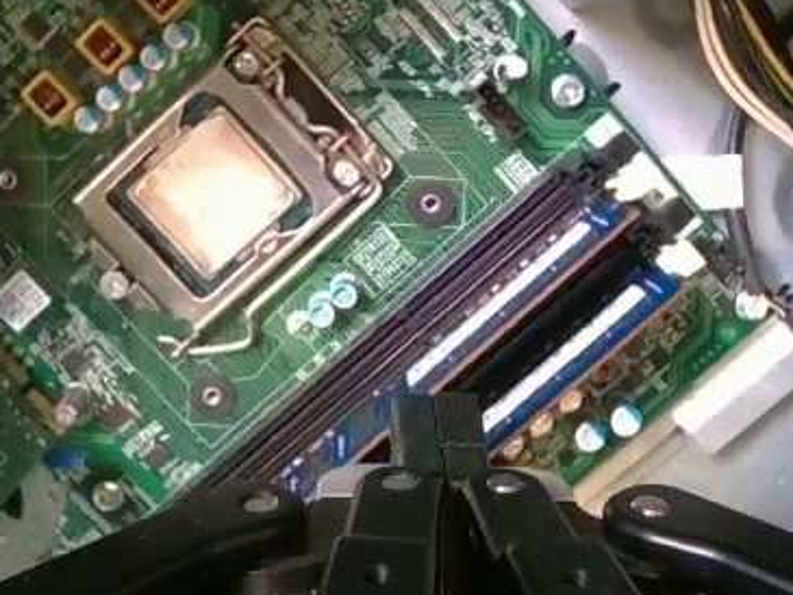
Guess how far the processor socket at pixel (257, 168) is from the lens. Close to 20.8 cm.
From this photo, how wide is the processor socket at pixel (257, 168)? It's about 6.8 cm across.
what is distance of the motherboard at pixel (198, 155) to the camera It's roughly 20.8 cm from the lens.
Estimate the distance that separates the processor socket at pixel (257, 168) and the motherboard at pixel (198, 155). roughly 1.4 cm
